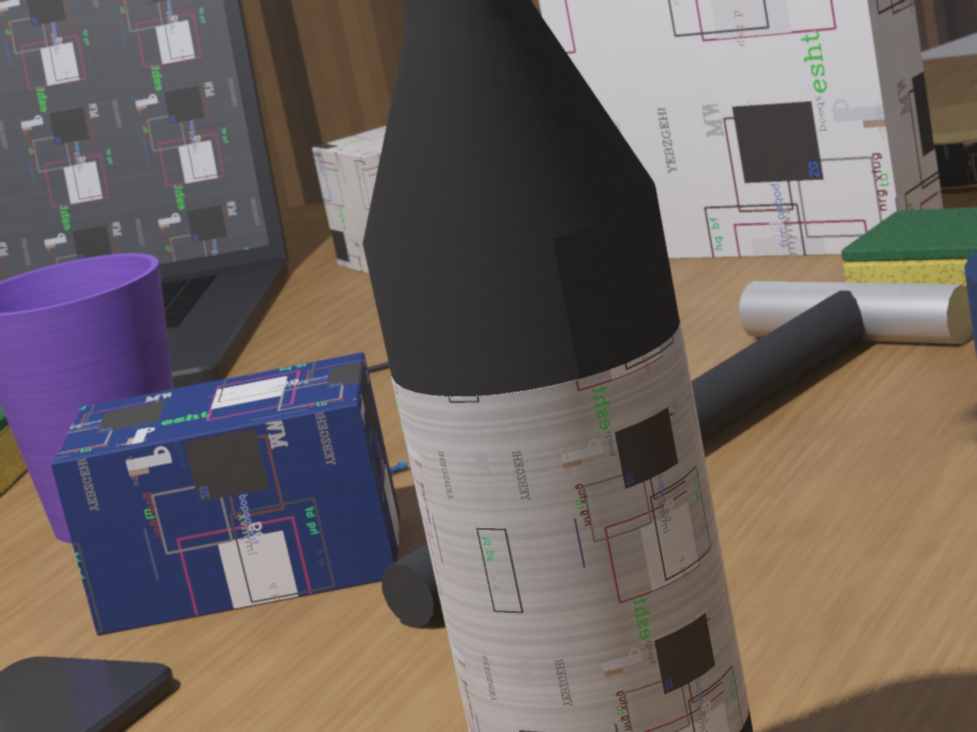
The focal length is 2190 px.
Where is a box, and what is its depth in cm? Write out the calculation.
Position in the image: (229, 494)
Edge pixels: (67, 526), (388, 463)
Size in pixels = sqrt((388 - 67)**2 + (526 - 463)**2) = 327 px
Real size ~ 13.0 cm
Distance from the camera = focal length * real size / size in pixels = 2190 * 13.0 / 327 = 87.1 cm
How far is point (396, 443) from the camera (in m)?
1.005
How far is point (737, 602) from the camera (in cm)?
76.0
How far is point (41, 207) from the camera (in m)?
1.382
